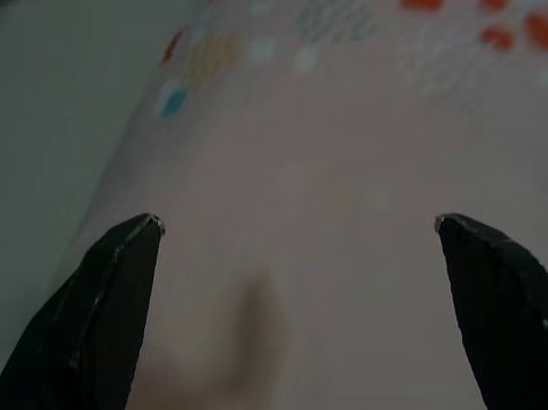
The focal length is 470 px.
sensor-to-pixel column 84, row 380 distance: 7.1 centimetres.
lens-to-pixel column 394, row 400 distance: 21.4 centimetres.
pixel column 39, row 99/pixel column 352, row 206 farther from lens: Pixel column 39, row 99.
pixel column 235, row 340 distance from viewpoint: 23.9 centimetres.
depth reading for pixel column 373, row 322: 23.1 centimetres.
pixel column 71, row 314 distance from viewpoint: 7.5 centimetres.
